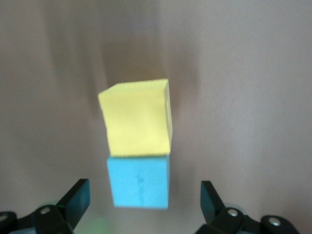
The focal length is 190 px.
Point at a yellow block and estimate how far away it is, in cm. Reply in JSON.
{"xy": [138, 117], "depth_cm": 16.3}
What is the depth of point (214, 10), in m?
0.181
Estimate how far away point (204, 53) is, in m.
0.196
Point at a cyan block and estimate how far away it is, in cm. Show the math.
Position in the image: (139, 181)
Edge pixels: (110, 183), (169, 181)
Apparent span = sqrt((169 - 110)**2 + (183 - 181)**2) = 59 px
True span ~ 5.8 cm
Depth = focal length * true span / apparent span = 190 * 5.8 / 59 = 18.7 cm
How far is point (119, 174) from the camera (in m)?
0.184
